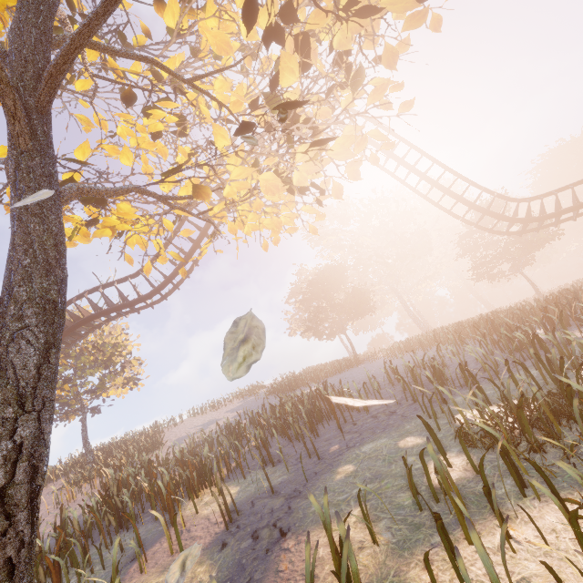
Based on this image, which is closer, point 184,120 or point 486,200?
point 184,120

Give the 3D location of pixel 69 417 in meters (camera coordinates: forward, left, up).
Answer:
(22.38, 17.03, -9.68)

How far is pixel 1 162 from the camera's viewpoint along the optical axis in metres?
4.39

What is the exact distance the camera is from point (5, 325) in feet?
6.80

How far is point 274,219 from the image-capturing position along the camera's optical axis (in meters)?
6.54

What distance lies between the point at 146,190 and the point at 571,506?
655cm

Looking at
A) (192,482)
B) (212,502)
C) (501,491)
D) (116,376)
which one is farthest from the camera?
(116,376)

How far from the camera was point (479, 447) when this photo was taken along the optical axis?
5.00 m

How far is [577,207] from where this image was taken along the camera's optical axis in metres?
17.2

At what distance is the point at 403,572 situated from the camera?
328 cm

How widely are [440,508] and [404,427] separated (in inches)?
134

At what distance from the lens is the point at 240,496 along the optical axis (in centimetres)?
731

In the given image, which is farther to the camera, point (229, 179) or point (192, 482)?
point (192, 482)

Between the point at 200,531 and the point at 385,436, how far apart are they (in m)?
4.67

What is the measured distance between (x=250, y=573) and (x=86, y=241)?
7258 mm

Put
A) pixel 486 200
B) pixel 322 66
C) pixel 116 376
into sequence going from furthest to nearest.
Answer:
pixel 486 200, pixel 116 376, pixel 322 66

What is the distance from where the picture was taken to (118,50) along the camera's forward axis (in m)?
3.57

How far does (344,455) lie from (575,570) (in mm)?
4991

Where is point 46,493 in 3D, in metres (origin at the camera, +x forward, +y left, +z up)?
(18.14, 15.22, -12.56)

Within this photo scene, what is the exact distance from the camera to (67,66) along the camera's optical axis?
108 inches

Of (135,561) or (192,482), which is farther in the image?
(192,482)

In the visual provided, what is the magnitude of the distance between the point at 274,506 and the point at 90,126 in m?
10.1

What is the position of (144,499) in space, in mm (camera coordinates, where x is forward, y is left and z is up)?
(10328, 5212, -7375)
